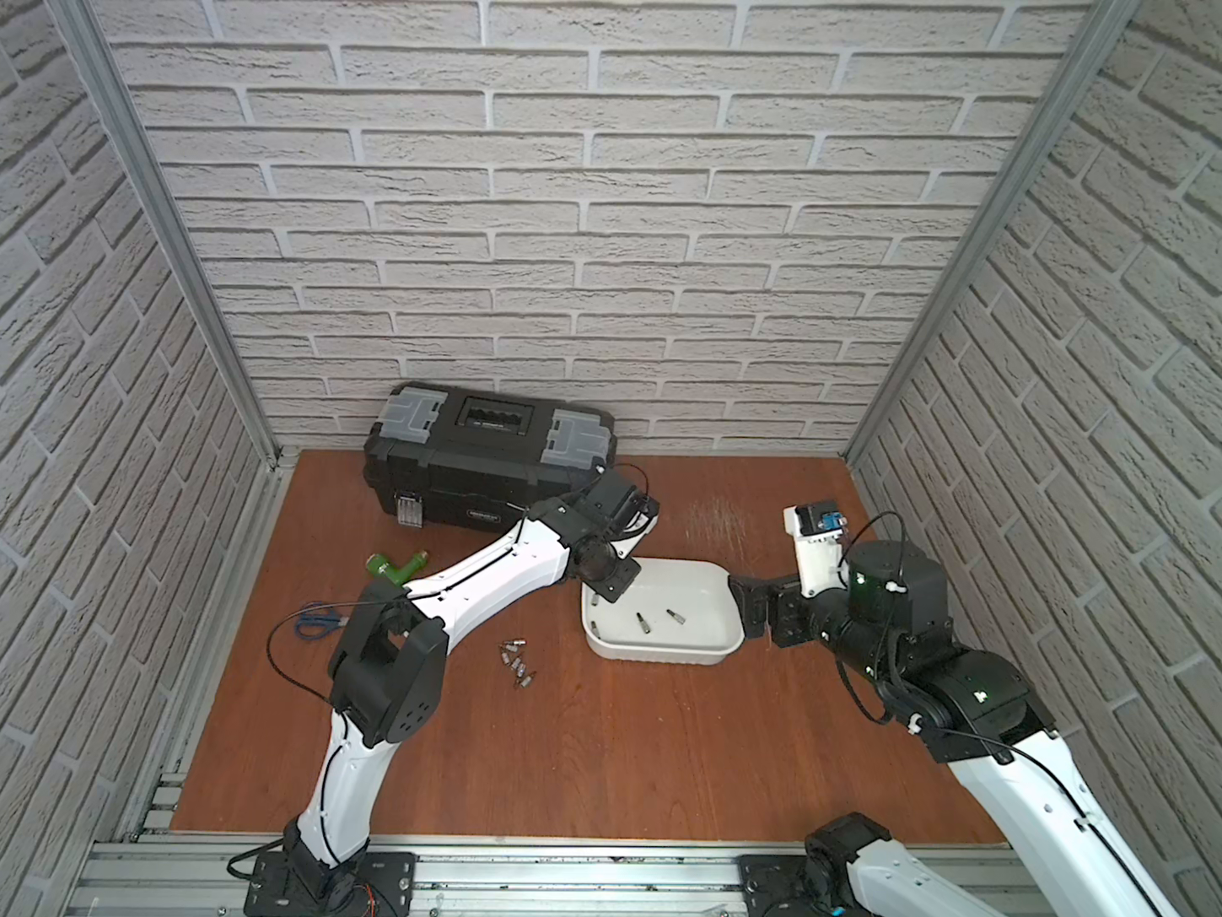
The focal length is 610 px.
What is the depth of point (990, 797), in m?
0.444
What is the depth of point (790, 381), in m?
1.133
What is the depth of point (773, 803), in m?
0.824
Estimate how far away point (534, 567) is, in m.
0.610
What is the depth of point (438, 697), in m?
0.551
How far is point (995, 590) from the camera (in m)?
0.881
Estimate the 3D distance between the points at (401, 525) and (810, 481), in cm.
79.1
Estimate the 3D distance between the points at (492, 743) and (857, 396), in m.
0.911
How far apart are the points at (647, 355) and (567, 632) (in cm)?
50.8
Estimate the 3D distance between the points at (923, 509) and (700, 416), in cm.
41.6
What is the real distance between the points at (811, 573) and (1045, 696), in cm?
48.0
